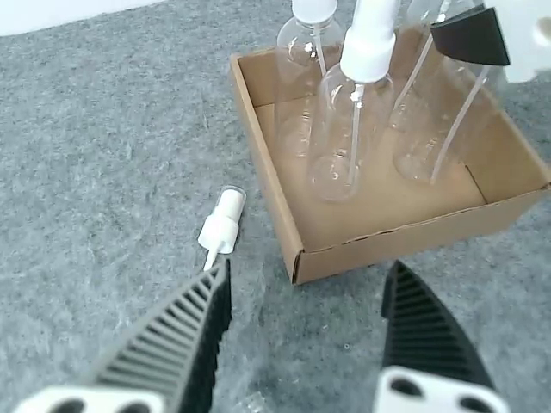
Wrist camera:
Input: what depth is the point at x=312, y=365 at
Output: 23.1 cm
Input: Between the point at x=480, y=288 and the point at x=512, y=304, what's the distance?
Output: 2.0 cm
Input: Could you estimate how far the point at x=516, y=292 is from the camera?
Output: 24.5 cm
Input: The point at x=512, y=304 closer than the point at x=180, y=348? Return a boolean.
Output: false
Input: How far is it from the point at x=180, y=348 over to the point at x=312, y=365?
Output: 16.1 cm
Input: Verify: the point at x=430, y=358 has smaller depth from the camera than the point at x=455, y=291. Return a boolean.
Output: true
